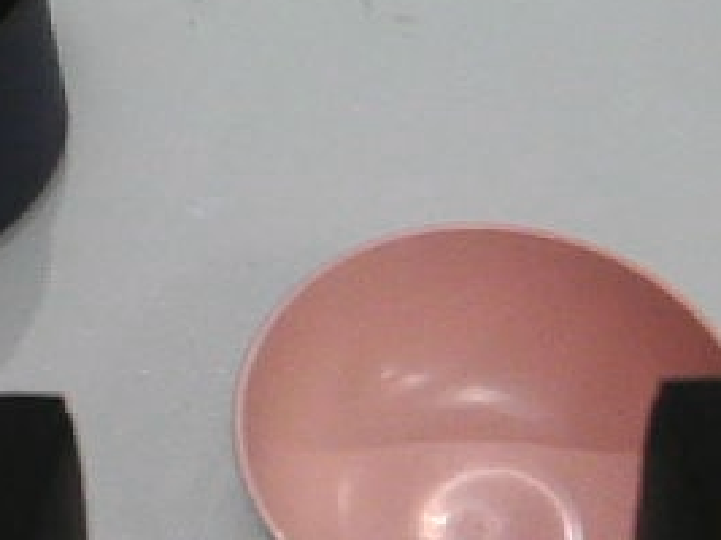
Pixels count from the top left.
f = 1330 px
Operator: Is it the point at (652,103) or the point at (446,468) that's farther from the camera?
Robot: Of the point at (652,103) and the point at (446,468), the one sitting further away is the point at (652,103).
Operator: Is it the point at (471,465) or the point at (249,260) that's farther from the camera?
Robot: Of the point at (471,465) and the point at (249,260), the one sitting further away is the point at (249,260).
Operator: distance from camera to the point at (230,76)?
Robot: The z-distance from the camera to the point at (230,76) is 0.533 m.
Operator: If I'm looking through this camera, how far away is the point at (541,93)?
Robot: The point at (541,93) sits 0.528 m from the camera.
